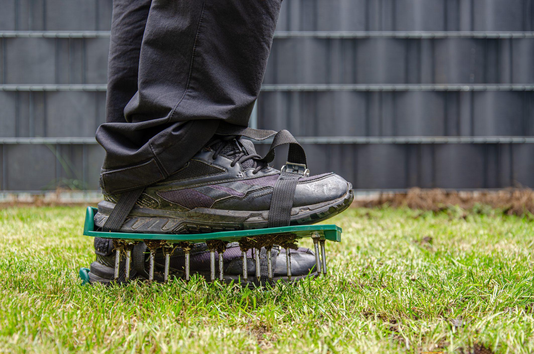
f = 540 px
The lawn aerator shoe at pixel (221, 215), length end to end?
approximately 12.4 inches
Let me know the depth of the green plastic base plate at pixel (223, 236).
approximately 23.8 inches
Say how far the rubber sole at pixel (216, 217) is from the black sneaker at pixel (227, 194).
approximately 1.2 inches
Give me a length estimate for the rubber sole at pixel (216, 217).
approximately 11.8 inches
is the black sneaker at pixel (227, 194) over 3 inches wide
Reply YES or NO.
YES
